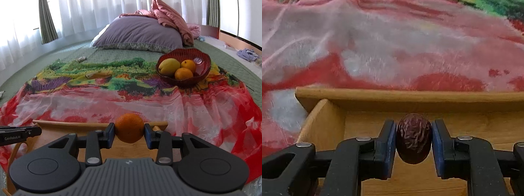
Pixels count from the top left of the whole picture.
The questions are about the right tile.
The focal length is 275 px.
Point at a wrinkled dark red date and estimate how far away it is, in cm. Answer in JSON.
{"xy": [413, 137], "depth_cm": 13.1}
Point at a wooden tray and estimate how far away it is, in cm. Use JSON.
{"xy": [453, 99], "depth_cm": 23.2}
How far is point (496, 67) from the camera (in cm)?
30.6
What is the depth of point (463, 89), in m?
0.275
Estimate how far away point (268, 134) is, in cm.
20.0
